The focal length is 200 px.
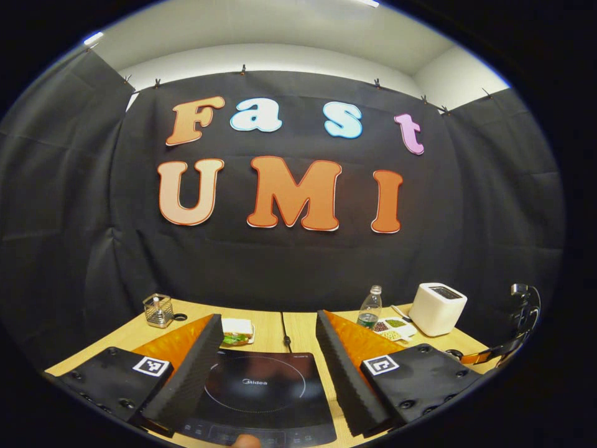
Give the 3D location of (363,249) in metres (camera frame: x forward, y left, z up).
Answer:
(0.791, -0.273, -0.119)

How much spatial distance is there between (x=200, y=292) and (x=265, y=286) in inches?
11.11

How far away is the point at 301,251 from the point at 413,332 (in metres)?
0.550

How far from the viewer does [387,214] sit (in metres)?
0.805

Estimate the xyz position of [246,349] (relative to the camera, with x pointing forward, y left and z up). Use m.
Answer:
(0.409, 0.119, -0.372)

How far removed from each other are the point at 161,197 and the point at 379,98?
4.204ft

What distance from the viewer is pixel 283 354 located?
36.2 cm

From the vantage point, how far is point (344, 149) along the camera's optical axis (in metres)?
0.790

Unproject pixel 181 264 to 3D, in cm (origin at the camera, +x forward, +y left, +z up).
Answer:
(71.3, 48.2, -19.7)

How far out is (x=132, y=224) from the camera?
68.8 centimetres

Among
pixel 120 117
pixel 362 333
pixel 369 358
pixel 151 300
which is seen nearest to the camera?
pixel 369 358

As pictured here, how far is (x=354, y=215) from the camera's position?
78.7cm

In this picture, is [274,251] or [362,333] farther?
[274,251]

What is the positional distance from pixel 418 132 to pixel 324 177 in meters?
0.695

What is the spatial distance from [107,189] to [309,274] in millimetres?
1019

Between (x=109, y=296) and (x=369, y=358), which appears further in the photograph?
(x=109, y=296)

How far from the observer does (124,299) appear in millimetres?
590

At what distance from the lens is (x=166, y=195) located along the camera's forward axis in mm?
719

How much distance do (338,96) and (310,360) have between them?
119.2cm

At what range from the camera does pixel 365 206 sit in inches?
31.21

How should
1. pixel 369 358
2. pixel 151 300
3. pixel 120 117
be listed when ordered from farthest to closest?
pixel 120 117 > pixel 151 300 > pixel 369 358

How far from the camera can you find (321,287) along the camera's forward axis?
768 mm
